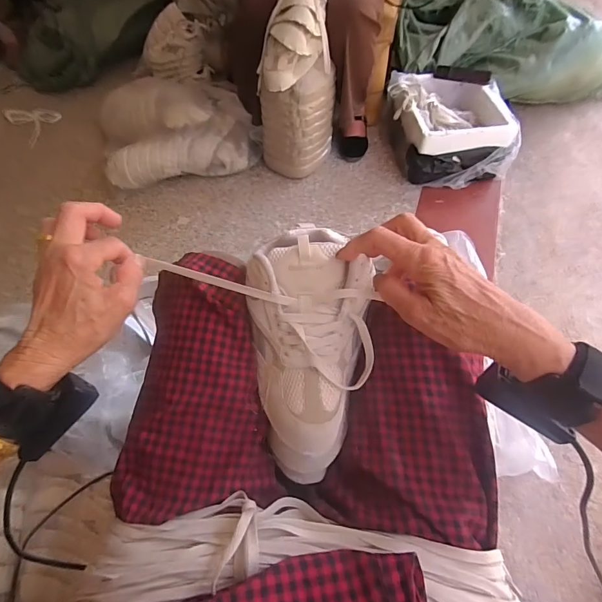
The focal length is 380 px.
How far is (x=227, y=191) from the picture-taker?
118.1 centimetres

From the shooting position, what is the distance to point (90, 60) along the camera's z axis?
1.49 metres

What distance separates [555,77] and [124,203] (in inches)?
53.95

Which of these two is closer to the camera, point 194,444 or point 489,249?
point 194,444

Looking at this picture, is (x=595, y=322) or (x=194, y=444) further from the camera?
(x=595, y=322)

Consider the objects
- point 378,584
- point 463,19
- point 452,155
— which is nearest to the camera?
point 378,584

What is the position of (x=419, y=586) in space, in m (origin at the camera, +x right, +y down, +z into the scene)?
(0.084, 0.206, 0.290)

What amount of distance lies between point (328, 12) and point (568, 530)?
118.2 cm

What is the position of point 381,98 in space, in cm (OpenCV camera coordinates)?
(25.8, -66.1, 126.1)

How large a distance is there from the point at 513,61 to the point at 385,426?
1.35 m

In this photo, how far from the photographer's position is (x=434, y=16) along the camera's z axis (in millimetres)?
1406

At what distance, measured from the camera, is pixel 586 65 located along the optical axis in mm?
1235

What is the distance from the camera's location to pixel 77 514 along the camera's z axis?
0.55 metres

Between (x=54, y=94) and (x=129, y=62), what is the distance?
33.8 centimetres

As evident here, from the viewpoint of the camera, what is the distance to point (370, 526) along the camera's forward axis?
32.3 cm

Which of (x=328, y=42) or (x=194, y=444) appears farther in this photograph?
(x=328, y=42)

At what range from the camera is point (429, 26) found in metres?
1.41

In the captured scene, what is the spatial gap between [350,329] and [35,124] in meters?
1.70

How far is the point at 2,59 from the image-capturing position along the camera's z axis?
1675 mm

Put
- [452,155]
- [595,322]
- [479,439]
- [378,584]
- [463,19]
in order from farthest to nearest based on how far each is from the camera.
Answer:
[463,19], [452,155], [595,322], [479,439], [378,584]

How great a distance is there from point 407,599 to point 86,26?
2.00 metres

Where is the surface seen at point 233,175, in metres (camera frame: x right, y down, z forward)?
(-0.222, -0.402, 1.209)

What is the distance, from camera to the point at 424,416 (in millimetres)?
344
